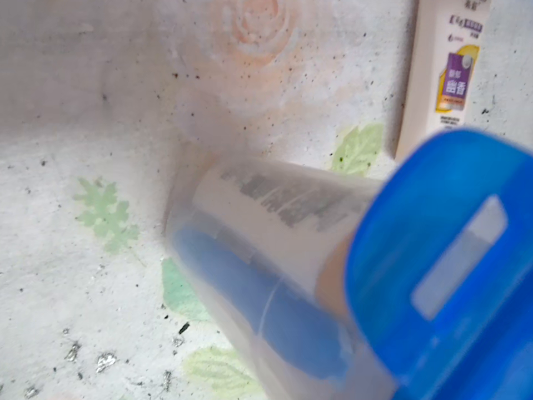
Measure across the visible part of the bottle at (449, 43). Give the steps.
Physical size: about 3.6 cm
Edge pixels: (414, 38), (480, 48)
Size in pixels = sqrt((480 - 414)^2 + (48 - 38)^2) = 67 px
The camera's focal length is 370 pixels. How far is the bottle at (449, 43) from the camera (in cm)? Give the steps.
Depth = focal length * physical size / size in pixels = 370 * 3.6 / 67 = 19.9 cm
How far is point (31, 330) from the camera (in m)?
0.165
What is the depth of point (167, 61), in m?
0.162
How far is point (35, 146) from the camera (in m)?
0.149
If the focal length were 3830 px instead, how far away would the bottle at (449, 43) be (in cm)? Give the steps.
Depth = focal length * physical size / size in pixels = 3830 * 3.6 / 67 = 205.8 cm
